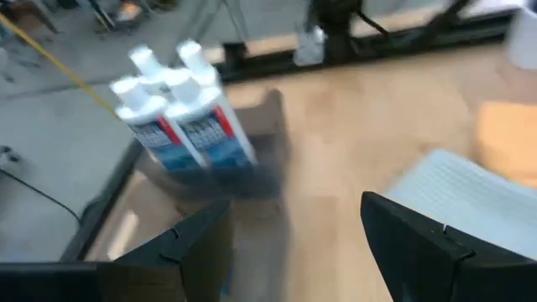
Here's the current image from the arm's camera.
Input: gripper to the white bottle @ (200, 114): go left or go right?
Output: left
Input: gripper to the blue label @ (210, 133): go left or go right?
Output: left
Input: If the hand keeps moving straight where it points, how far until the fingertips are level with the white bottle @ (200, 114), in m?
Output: approx. 0.185 m
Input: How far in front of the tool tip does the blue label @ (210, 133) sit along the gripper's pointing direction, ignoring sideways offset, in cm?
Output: approx. 19.7 cm
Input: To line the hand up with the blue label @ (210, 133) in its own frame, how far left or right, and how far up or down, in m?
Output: left by 0.078 m / down by 0.027 m
